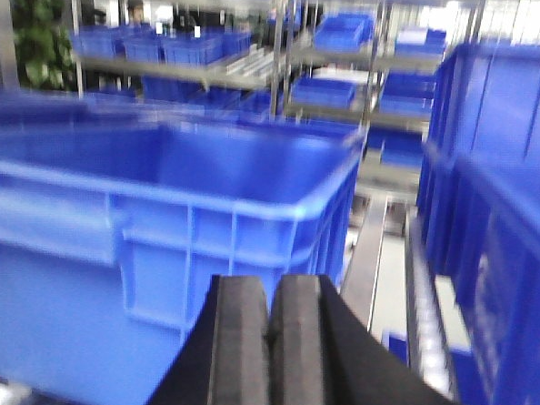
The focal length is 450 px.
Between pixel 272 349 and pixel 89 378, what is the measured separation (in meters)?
0.264

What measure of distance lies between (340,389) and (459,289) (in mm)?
489

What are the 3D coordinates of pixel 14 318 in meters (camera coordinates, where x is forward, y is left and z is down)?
(0.315, 0.174, 0.079)

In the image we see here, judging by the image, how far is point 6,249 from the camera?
30.3 centimetres

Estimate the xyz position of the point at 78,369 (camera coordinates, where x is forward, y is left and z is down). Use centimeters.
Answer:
(31.0, 12.8, 11.1)

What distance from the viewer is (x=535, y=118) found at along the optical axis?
60.0 centimetres

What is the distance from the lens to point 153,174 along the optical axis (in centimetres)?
69.2

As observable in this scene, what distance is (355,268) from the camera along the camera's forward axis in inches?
25.82

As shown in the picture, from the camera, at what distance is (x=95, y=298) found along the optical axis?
29.3 cm

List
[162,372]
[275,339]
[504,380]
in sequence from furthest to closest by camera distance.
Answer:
[504,380] → [162,372] → [275,339]

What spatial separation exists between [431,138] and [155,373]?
65.4cm

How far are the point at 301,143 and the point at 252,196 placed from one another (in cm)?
10.9

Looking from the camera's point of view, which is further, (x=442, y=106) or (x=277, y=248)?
(x=442, y=106)

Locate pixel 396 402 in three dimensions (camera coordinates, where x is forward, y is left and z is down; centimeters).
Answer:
(7.1, -1.9, 3.1)

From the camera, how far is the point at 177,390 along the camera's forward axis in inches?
3.00

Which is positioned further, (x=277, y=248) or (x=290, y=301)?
(x=277, y=248)

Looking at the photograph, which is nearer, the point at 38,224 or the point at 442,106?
the point at 38,224

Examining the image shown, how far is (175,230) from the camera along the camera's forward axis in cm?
26.2

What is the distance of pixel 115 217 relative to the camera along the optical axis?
26.4cm

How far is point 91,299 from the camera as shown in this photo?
295mm

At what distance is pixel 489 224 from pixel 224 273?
0.290 m

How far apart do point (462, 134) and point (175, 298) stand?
50.4 centimetres

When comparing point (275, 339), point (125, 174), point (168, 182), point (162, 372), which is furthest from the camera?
point (168, 182)
